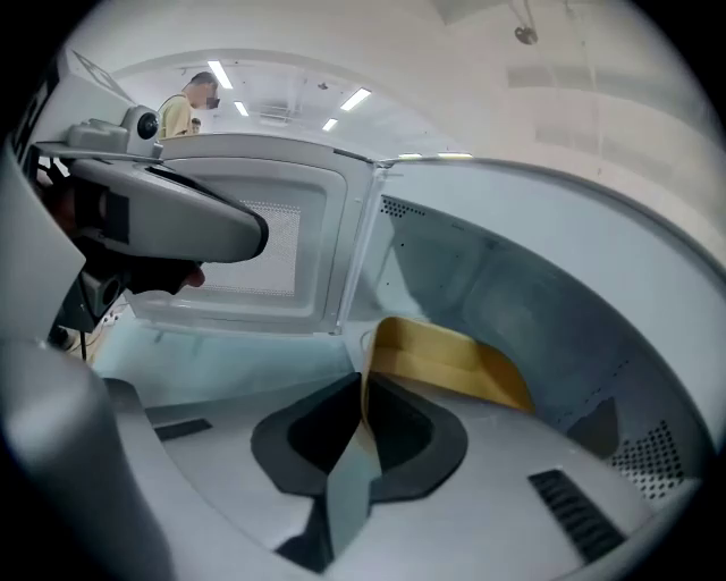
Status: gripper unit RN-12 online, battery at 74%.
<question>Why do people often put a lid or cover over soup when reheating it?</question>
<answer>A cover keeps the soup from splattering and helps it heat more evenly.</answer>
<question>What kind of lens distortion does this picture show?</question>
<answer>Strong fisheye distortion</answer>
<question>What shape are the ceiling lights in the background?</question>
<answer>Long, thin rectangles</answer>
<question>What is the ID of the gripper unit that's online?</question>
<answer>RN-12</answer>
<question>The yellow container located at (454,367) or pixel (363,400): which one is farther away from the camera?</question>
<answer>the yellow container located at (454,367)</answer>
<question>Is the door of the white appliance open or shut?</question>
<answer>The door is swung wide open.</answer>
